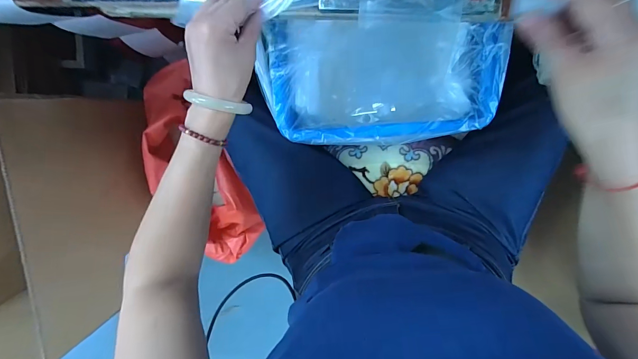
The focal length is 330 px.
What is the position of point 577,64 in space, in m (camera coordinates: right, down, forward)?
(0.185, -0.082, 0.223)

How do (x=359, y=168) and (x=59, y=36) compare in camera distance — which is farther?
(x=59, y=36)

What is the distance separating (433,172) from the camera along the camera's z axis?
59.8 cm

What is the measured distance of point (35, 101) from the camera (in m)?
0.628

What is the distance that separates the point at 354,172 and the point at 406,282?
37.9 cm

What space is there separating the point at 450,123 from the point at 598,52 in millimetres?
291

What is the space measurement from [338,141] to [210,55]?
10.00 inches

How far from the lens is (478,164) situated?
1.789ft

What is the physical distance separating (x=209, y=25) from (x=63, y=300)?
68.8cm

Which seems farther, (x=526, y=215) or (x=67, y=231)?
(x=67, y=231)

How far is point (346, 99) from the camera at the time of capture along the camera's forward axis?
2.183ft

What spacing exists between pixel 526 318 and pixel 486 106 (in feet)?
1.195

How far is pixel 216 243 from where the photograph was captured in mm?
857

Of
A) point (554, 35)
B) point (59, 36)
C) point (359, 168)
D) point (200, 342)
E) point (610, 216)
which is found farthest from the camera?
point (59, 36)

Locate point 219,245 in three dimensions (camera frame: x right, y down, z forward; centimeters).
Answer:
(-25.4, 16.8, 85.9)

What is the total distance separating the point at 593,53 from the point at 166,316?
41.5cm

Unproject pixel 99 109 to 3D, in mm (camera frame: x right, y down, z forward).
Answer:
(-498, -160, 766)

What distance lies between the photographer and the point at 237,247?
2.877 ft

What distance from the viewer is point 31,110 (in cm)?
62.2

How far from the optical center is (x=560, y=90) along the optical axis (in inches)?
9.37

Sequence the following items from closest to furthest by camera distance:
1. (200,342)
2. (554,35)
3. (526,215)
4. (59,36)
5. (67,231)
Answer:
(554,35) → (200,342) → (526,215) → (67,231) → (59,36)

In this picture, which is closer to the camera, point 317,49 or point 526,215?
point 526,215

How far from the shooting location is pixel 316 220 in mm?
562
